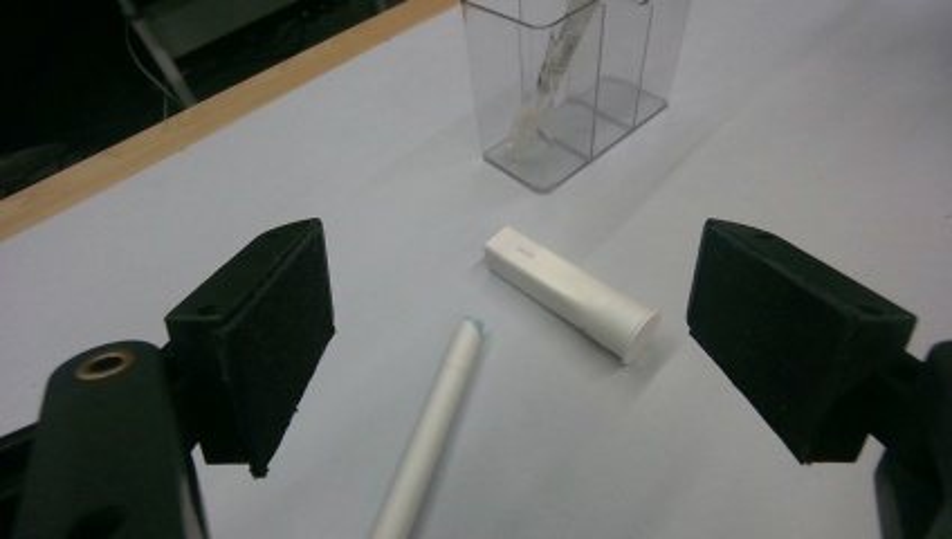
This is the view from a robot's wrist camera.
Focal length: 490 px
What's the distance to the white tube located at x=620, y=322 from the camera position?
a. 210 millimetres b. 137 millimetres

a.

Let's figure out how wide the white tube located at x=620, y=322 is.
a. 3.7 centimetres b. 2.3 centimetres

b.

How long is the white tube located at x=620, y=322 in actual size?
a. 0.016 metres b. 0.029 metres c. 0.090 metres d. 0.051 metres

c.

